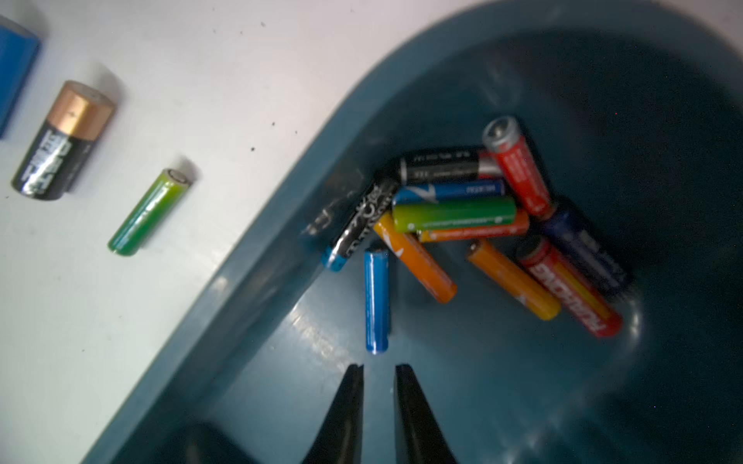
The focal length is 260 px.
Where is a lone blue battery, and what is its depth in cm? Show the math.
Location: (376, 299)
Opposite edges: (376, 240), (377, 353)
Apparent span = √((377 - 376)² + (353 - 240)²) = 113 px
Actual span ≈ 4.6 cm
Depth = focal length × actual span / apparent span = 260 × 4.6 / 113 = 10.6 cm
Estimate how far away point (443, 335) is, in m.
0.120
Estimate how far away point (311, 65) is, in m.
0.101
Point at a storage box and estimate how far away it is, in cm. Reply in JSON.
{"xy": [225, 304], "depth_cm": 5.5}
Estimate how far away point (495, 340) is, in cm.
12.0
